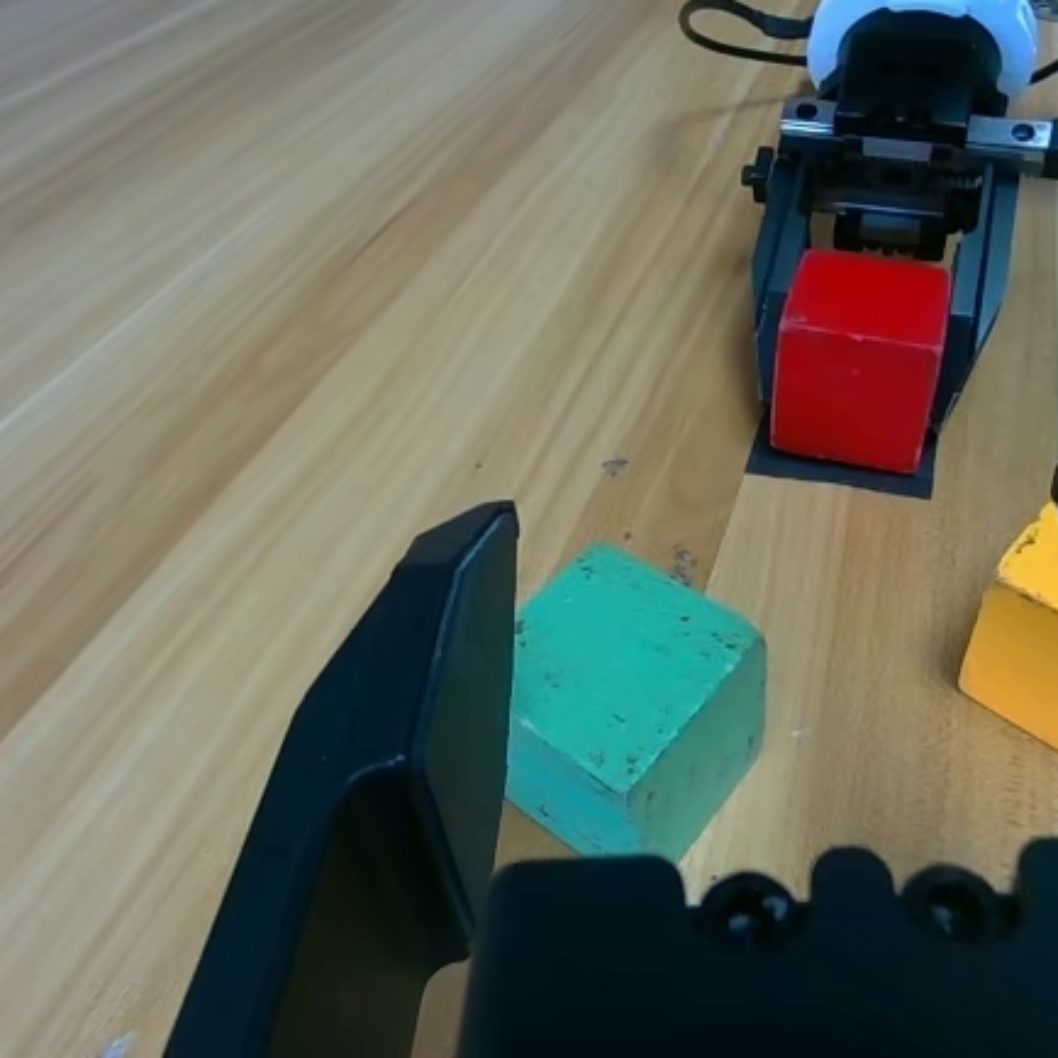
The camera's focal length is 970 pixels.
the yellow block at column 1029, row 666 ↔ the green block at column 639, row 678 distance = 8 centimeters.
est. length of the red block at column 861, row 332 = 5 centimeters.
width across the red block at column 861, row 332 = 4 centimeters.
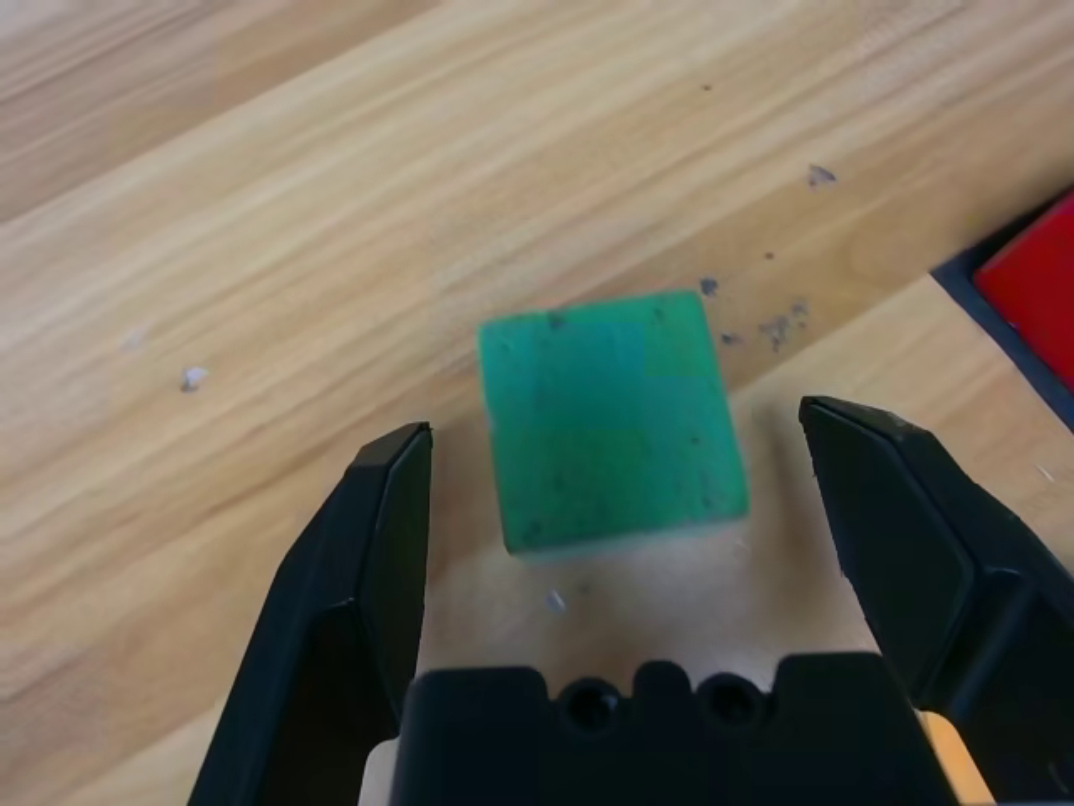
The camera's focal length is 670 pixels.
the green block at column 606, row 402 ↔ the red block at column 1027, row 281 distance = 10 centimeters.
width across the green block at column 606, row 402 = 4 centimeters.
